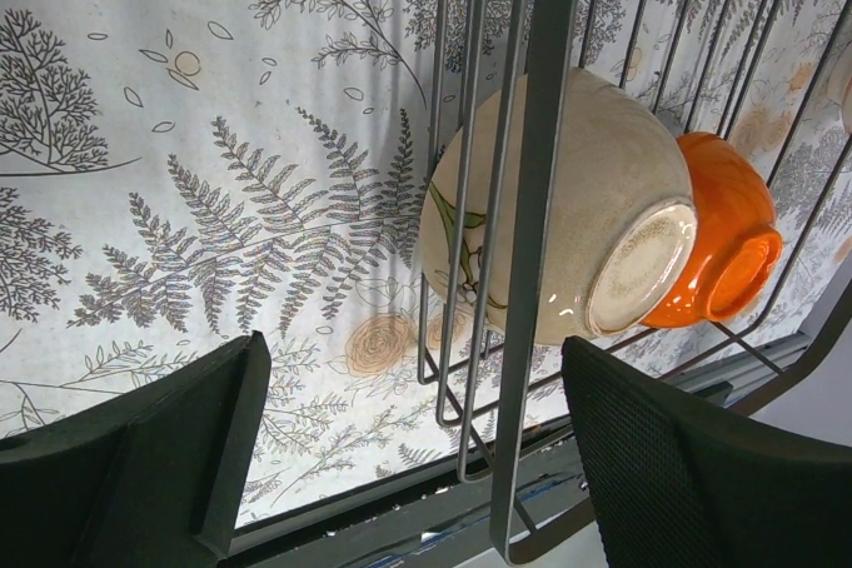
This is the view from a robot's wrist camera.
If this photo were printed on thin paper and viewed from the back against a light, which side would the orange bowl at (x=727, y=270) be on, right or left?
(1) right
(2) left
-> (2)
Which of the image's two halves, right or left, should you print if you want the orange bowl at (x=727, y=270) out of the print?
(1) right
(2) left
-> (2)
